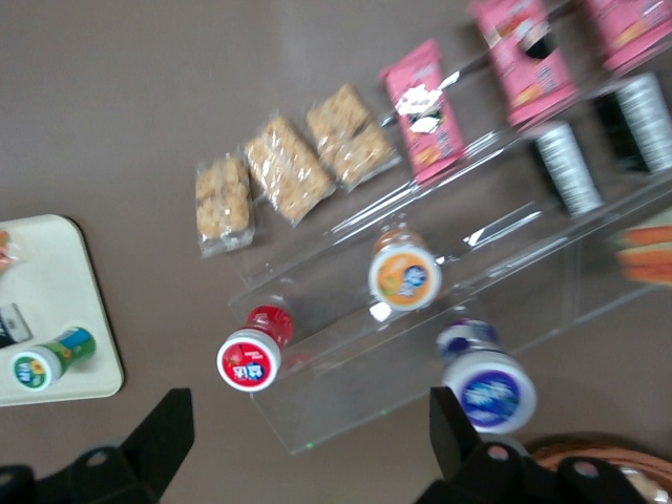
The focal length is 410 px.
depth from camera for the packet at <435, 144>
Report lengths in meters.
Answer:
~0.400 meters
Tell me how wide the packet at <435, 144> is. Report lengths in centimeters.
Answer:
~5.0 centimeters
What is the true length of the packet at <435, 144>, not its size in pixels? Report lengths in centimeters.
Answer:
~11.6 centimeters
